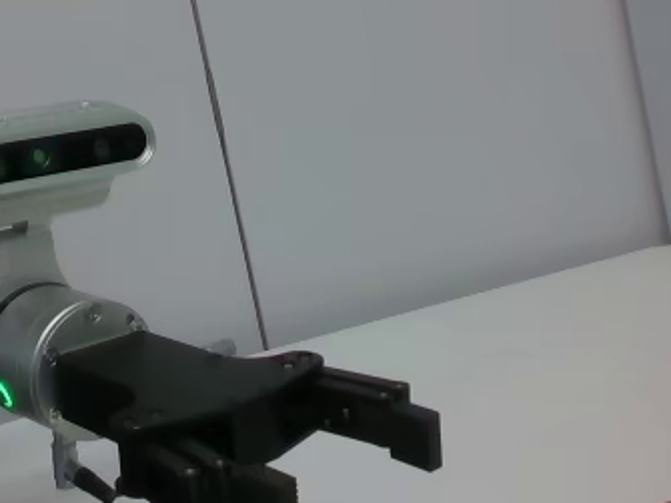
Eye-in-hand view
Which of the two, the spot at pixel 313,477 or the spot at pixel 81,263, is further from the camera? The farther one is the spot at pixel 81,263.
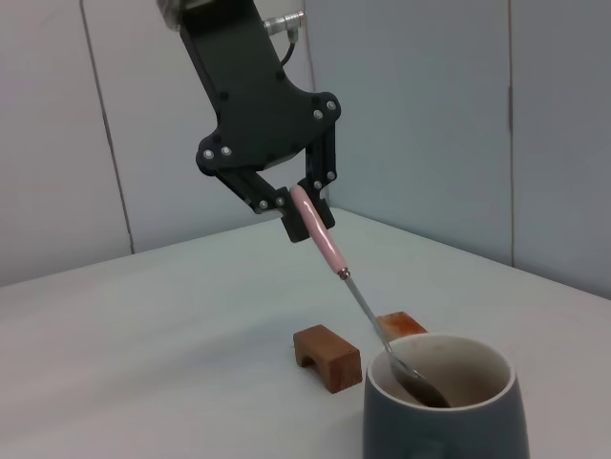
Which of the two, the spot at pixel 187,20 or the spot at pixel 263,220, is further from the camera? The farther one is the spot at pixel 263,220.
